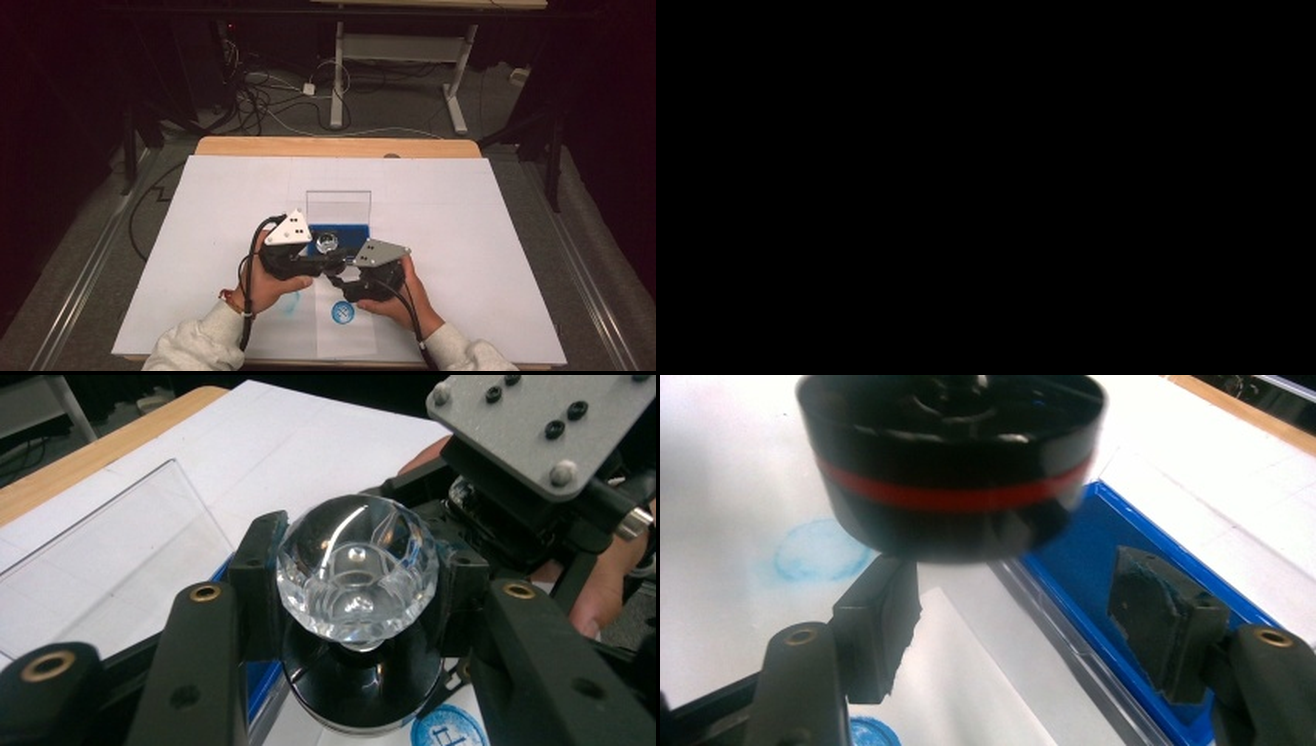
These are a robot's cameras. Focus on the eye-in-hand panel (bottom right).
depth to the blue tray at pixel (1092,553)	17.5 cm.
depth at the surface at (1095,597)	15.7 cm.
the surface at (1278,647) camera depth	6.1 cm.
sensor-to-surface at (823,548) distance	18.0 cm.
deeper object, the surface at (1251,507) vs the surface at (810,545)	The surface at (1251,507).
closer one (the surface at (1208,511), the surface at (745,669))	The surface at (745,669).
